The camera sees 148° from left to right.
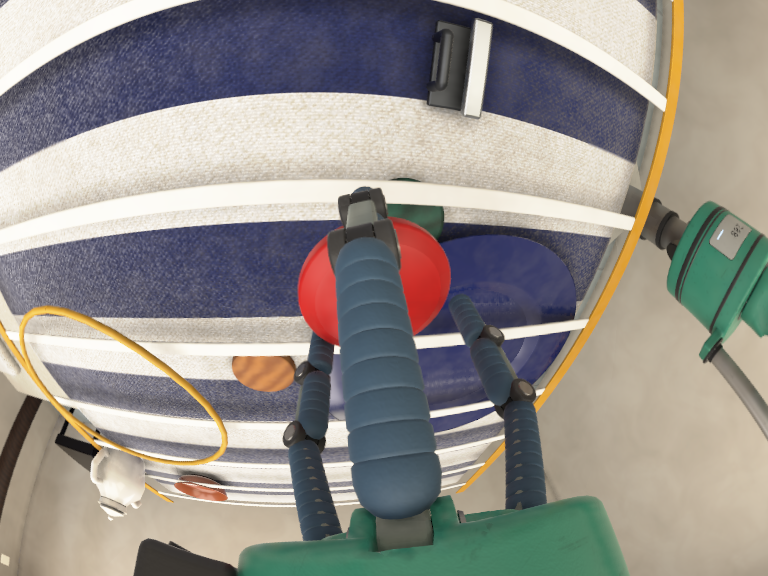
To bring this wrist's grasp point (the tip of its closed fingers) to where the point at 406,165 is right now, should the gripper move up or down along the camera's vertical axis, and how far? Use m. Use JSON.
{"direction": "up", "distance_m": 0.139}

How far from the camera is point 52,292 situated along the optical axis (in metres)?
0.285

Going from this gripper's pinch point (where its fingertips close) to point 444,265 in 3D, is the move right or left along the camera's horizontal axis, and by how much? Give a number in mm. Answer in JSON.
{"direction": "right", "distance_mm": 33}

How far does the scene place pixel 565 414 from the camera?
6.321 feet

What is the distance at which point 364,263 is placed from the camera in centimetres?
6.6

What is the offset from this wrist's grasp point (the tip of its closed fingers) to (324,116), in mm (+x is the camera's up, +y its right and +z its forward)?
(178, -62, 90)

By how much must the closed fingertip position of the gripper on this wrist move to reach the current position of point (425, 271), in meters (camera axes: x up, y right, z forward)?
(0.011, 0.022, -0.018)

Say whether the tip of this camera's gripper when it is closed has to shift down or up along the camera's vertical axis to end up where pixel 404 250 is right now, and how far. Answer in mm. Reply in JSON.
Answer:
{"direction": "up", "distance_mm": 21}

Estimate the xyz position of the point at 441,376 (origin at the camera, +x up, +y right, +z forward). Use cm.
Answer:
(-16.8, 10.9, 54.0)

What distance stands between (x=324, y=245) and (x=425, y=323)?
0.269 feet

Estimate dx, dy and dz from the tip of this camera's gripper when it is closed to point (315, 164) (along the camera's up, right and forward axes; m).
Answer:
(0.134, -0.074, 0.119)

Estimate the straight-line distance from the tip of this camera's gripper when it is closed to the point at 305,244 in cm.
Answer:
20.3

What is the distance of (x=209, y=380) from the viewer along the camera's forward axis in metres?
0.455

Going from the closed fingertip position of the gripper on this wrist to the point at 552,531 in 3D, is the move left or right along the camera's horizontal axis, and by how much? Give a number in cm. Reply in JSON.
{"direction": "right", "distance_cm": 2.6}

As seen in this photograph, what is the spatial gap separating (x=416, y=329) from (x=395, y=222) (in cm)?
7.2

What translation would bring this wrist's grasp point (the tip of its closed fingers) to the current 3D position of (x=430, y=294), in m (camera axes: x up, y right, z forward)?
(-0.002, 0.026, -0.008)

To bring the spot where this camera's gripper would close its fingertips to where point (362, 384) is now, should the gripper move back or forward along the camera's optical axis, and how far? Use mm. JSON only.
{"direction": "back", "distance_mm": 126}

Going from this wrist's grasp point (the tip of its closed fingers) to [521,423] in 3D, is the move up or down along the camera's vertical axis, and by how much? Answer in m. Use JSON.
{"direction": "down", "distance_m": 0.056}

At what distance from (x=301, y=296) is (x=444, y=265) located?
81 millimetres

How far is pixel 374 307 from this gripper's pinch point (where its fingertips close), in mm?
118
